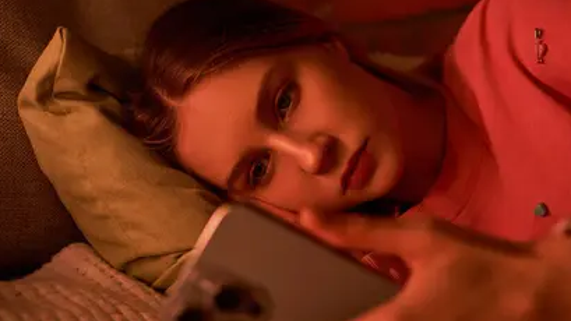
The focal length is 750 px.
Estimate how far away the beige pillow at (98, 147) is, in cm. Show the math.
Endpoints: (42, 52), (183, 262)
Real size ≈ 32.8 cm
Size in the image = √((183 − 42)² + (262 − 52)²) = 253 px
Distance from the camera = focal length × real size ÷ size in the image = 750 × 32.8 ÷ 253 = 97.2 cm
